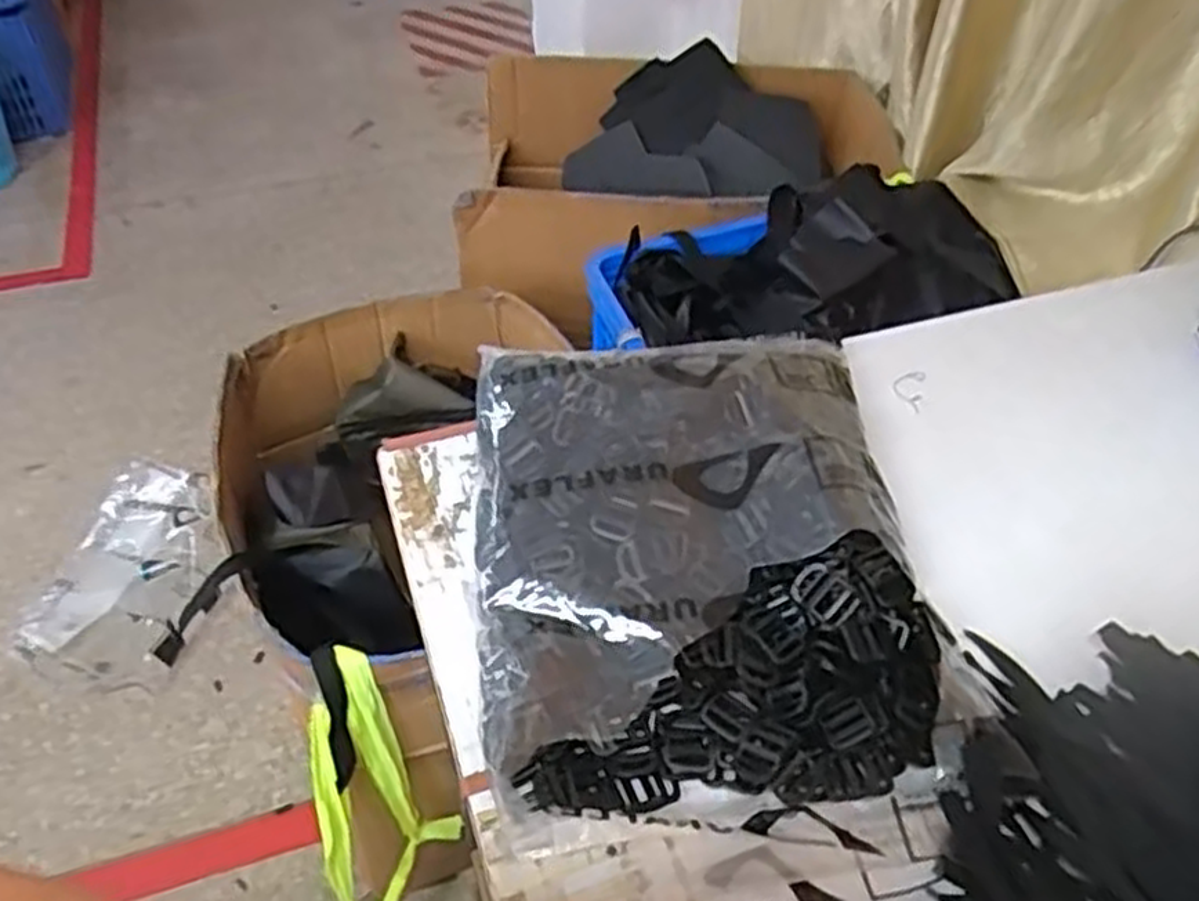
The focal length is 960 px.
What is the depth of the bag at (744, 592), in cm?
58.4
